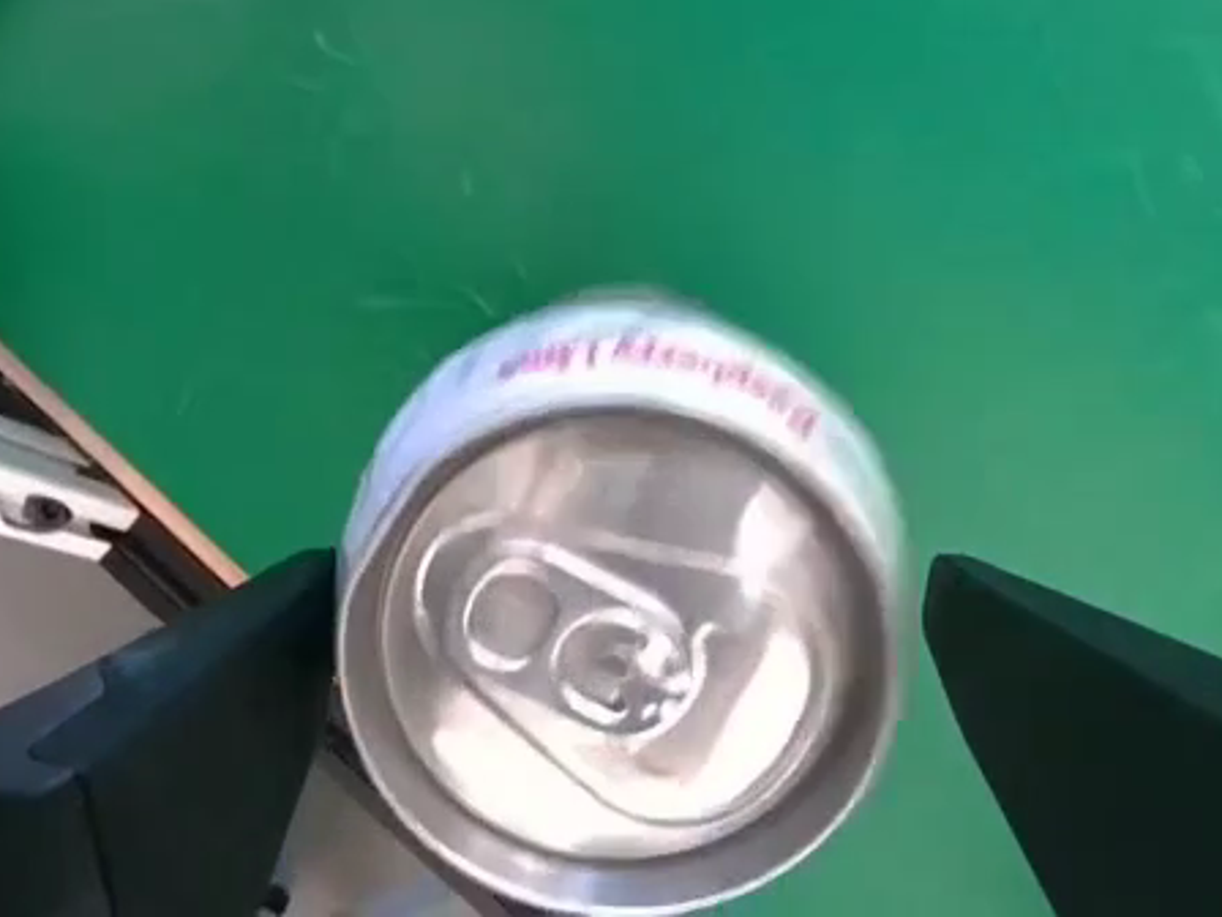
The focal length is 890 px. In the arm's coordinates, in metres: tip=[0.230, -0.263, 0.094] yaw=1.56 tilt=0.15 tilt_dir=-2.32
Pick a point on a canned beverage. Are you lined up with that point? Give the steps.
Canned beverage: pixel (617, 634)
Spot straight below the gripper: (638, 589)
Offset right in the picture ≈ -0.002 m
Offset up in the picture ≈ 0.003 m
Picture right, in the arm's axes = (cos(yaw), sin(yaw)) = (cos(1.56), sin(1.56)) = (0.011, 1.000)
Picture up, in the arm's axes = (-sin(yaw), cos(yaw)) = (-1.000, 0.011)
Move = offset right · picture right + offset up · picture up = -0.002 · (0.011, 1.000) + 0.003 · (-1.000, 0.011) = (-0.003, -0.002) m
New position = tip + move = (0.230, -0.263) + (-0.003, -0.002) = (0.227, -0.265) m
Distance to move = √((-0.003)² + (-0.002)²) = 0.004 m
Lined up (within 0.02 m)? 0.004 < 0.02, so yes
